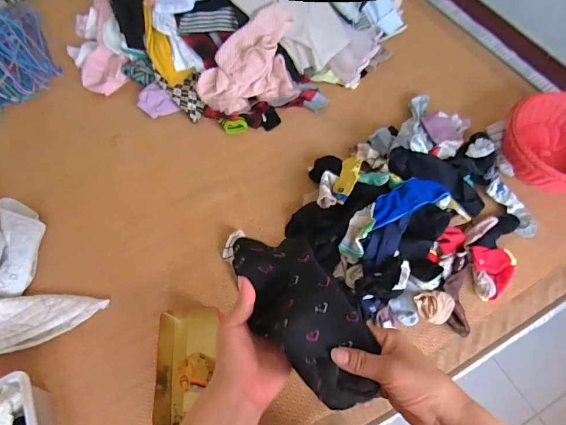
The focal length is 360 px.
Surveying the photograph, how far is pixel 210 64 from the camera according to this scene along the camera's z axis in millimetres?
1069

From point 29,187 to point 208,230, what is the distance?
54.7cm

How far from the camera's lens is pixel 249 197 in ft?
3.168

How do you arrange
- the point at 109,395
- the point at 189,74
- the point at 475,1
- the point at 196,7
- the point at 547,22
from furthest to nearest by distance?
the point at 475,1, the point at 547,22, the point at 189,74, the point at 196,7, the point at 109,395

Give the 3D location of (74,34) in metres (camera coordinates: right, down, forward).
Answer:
(-0.708, -0.604, 1.199)

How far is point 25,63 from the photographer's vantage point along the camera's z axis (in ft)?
3.762

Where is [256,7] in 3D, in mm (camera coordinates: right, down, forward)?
(-73, -574, 994)

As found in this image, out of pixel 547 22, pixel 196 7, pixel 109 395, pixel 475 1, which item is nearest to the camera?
pixel 109 395

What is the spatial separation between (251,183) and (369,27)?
0.637 m

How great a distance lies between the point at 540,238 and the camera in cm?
87.2

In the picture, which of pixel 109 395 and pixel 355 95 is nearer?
pixel 109 395

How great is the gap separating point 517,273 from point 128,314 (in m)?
0.915

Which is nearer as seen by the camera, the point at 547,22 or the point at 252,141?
the point at 252,141

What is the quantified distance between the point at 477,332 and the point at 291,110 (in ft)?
2.436

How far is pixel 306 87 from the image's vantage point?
1073 mm

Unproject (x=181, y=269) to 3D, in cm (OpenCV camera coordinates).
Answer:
(-25.5, 14.4, 90.1)

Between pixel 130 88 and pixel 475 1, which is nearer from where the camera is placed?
pixel 130 88

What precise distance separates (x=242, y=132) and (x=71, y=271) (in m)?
0.586

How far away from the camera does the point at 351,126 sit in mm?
1030

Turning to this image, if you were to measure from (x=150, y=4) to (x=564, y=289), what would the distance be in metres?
1.301

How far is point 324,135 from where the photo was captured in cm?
102.8

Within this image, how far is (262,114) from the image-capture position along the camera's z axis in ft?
3.412

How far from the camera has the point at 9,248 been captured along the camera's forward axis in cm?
88.5
